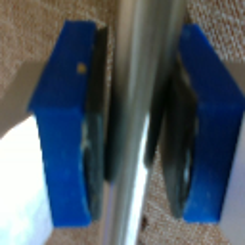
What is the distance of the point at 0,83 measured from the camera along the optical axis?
0.904 feet

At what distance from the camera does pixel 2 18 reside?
0.248 metres

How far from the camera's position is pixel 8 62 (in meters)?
0.264

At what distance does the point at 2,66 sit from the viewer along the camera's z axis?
0.878ft

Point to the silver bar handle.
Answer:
(140,58)
